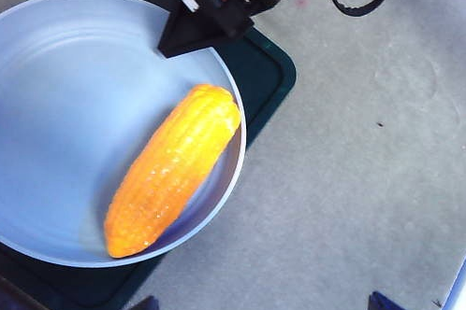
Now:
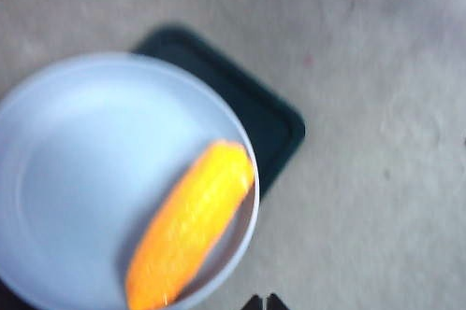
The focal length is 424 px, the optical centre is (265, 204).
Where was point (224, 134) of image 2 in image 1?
[209, 76]
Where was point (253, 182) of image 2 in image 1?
[239, 127]
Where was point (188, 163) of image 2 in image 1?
[171, 107]
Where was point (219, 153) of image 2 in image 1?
[203, 95]
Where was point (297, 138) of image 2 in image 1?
[287, 84]
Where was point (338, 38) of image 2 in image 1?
out of view
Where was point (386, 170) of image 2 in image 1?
[379, 118]
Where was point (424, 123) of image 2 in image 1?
[420, 71]
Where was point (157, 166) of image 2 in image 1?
[140, 109]
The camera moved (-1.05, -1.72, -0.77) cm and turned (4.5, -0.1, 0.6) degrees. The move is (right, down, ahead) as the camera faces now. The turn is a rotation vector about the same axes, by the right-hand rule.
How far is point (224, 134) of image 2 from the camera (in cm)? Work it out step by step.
Match in image 1: (209, 76)
Lens distortion: small
Corrected for the turn = (209, 76) rotated by (-4.5, 0.1, -0.6) degrees = (210, 112)
Shift in y = 112 − 134 = -22 px
Pixels from centre = 112 − 204 = -92 px
Depth = (focal length × move down − pixels from centre × move ahead) / shift = (424 × (-1.72) − (-92) × (-0.77)) / (-22) = (-729.28 − 70.84) / (-22) = -800.12 / (-22) = 36.4 cm
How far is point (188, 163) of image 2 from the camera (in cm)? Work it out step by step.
Match in image 1: (171, 107)
Lens distortion: small
Corrected for the turn = (171, 107) rotated by (-4.5, 0.1, -0.6) degrees = (172, 142)
Shift in y = 142 − 163 = -21 px
Pixels from centre = 142 − 204 = -62 px
Depth = (focal length × move down − pixels from centre × move ahead) / shift = (424 × (-1.72) − (-62) × (-0.77)) / (-21) = (-729.28 − 47.74) / (-21) = -777.02 / (-21) = 37.0 cm
